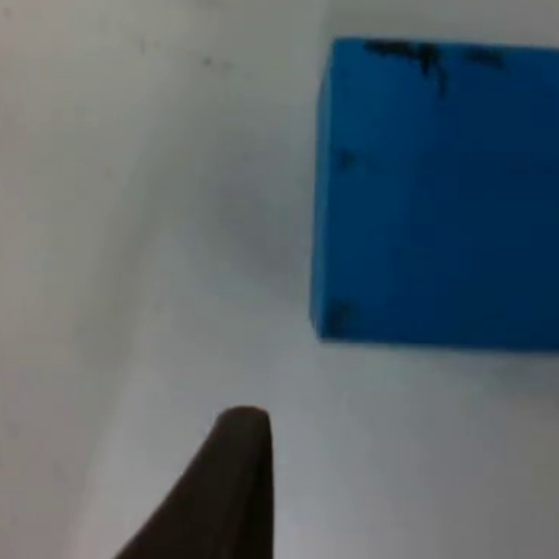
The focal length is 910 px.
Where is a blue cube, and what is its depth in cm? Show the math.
Location: (472, 198)
Edge pixels: (465, 349), (479, 45)
Size in pixels = sqrt((479 - 465)^2 + (349 - 45)^2) = 304 px
Actual size: about 5.1 cm
Distance = focal length * actual size / size in pixels = 910 * 5.1 / 304 = 15.3 cm
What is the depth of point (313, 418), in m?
0.200
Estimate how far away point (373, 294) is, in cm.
14.8
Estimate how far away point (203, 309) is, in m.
0.201
